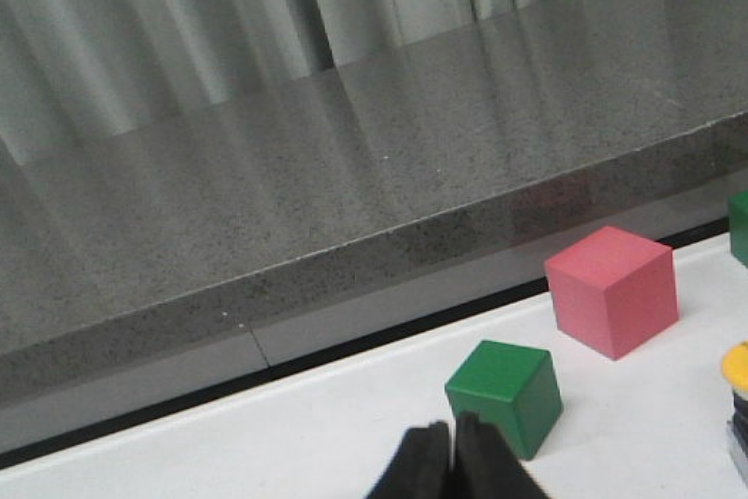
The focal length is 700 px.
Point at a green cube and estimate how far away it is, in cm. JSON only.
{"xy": [503, 382], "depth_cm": 40.4}
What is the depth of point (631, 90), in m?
0.621
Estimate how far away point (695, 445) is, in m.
0.396
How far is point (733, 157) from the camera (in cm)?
52.8
